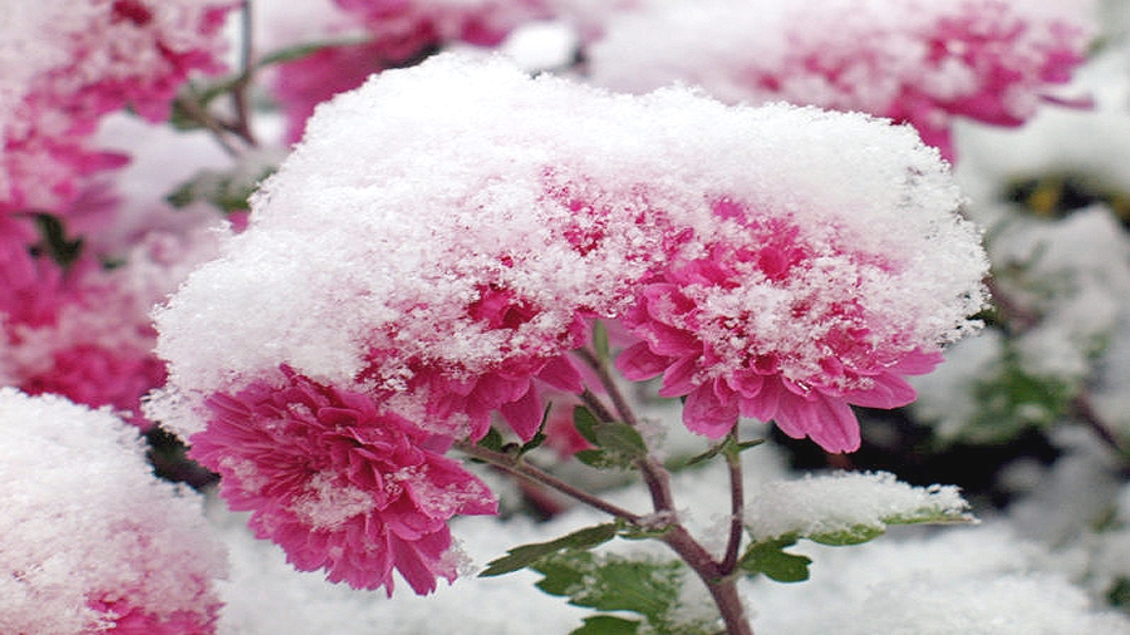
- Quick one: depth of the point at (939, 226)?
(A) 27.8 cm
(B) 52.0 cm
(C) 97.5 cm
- A
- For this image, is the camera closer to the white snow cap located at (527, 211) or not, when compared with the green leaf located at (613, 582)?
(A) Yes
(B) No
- A
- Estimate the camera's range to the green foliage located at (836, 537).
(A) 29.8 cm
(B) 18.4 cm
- A
